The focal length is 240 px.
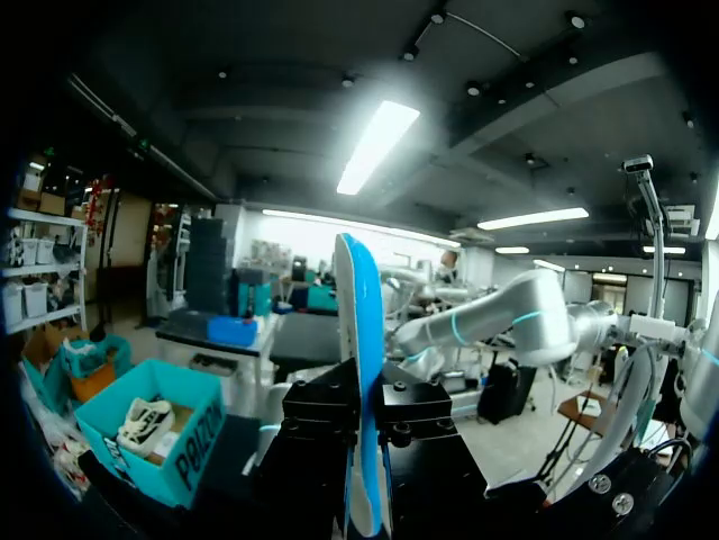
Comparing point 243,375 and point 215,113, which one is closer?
point 243,375

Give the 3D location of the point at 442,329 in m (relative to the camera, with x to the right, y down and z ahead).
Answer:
(0.185, 0.128, 0.545)

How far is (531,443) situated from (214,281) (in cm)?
289.2

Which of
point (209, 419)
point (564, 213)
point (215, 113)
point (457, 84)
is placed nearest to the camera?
point (209, 419)

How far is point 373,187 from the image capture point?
165.70 inches

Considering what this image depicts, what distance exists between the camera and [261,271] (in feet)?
5.880

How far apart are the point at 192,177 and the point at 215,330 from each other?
141.94 inches

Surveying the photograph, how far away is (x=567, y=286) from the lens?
4.053 metres

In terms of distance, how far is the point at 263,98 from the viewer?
1.918m

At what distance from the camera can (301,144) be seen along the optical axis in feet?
9.983

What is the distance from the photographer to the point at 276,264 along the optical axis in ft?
15.390

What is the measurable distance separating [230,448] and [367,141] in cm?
228.8

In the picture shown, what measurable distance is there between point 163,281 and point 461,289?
13.295 feet

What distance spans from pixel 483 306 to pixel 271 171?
4613 millimetres

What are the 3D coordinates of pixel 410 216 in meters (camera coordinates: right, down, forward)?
(0.977, -1.296, 5.004)

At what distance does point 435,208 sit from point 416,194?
0.809 meters

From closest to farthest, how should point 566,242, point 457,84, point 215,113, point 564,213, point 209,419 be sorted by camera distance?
point 209,419 < point 457,84 < point 215,113 < point 564,213 < point 566,242

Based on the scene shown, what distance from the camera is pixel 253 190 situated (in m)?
4.484

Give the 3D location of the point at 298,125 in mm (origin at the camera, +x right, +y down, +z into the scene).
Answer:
(-881, -1967, 2564)

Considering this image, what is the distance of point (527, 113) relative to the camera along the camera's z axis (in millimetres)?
1238

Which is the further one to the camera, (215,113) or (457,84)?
(215,113)

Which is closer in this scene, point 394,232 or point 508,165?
point 508,165

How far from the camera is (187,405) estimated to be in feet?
1.650
